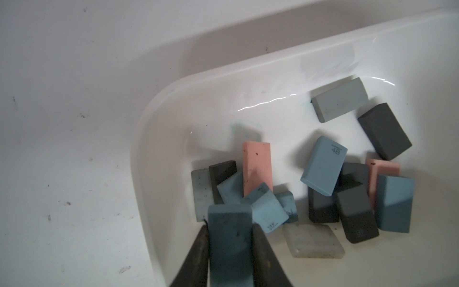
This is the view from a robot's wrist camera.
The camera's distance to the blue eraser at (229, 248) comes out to 8.0 cm.
